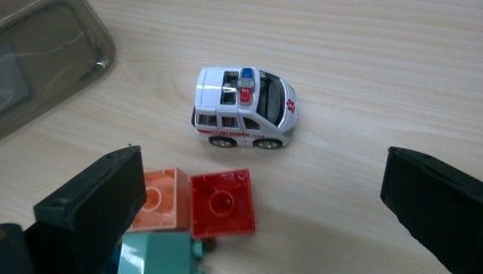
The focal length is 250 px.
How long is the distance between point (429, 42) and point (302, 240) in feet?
0.532

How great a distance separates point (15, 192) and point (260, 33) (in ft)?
0.680

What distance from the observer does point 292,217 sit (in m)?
0.141

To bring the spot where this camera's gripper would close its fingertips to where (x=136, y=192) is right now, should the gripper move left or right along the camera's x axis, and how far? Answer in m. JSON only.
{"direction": "left", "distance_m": 0.041}

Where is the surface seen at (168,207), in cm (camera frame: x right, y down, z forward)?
(-3.8, 3.7, 13.0)

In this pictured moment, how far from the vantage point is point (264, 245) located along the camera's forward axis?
138mm

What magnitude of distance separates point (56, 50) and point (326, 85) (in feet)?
0.732

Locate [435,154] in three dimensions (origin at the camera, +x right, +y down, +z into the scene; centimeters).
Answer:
(11.5, 1.1, 14.5)

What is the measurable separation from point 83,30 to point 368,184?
255mm

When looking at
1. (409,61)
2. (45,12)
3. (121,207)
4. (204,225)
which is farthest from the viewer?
(45,12)

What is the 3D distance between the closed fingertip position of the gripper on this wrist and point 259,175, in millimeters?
44

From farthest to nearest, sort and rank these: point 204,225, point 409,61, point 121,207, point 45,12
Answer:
point 45,12 → point 409,61 → point 204,225 → point 121,207

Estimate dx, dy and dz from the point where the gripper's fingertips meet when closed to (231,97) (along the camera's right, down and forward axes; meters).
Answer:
(-0.014, -0.027, 0.018)

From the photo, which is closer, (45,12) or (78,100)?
(78,100)

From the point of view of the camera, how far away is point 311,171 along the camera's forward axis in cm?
15.0

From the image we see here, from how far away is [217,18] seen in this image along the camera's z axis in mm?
204

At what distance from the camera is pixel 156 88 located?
0.185 m

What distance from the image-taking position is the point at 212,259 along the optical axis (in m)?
0.138

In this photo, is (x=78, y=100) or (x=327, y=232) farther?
(x=78, y=100)

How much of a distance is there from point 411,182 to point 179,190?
10.3 centimetres

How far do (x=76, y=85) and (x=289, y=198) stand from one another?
18.2cm

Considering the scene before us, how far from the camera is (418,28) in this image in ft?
0.586

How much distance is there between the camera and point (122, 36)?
210mm

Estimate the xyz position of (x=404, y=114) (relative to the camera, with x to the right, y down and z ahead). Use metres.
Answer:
(0.104, -0.014, 0.156)

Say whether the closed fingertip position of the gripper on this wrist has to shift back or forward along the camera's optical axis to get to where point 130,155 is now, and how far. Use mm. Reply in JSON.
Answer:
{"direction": "back", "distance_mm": 37}

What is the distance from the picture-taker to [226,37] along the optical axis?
7.72 inches

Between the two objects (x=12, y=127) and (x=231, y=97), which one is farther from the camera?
(x=12, y=127)
